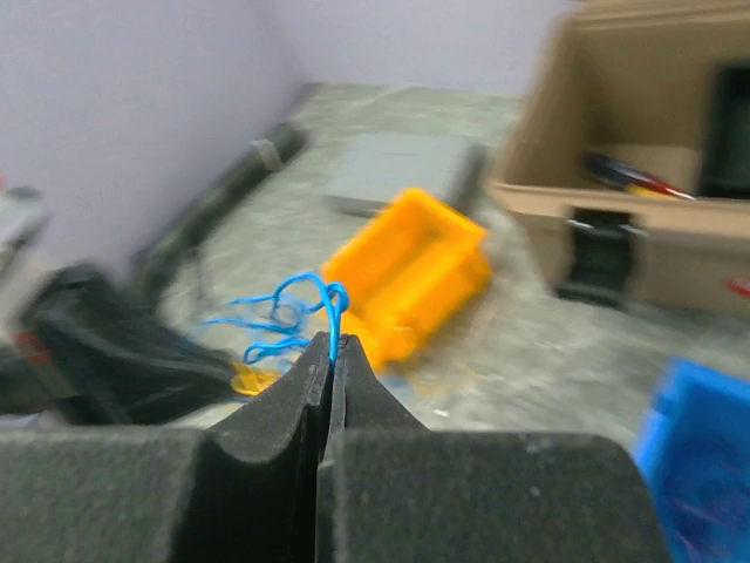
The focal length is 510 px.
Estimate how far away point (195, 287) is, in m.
0.782
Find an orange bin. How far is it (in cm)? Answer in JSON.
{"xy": [410, 269], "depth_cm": 62.6}
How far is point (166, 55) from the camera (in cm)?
76.6
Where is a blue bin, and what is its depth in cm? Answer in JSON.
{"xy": [738, 454], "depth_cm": 39.0}
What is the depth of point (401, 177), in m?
0.653
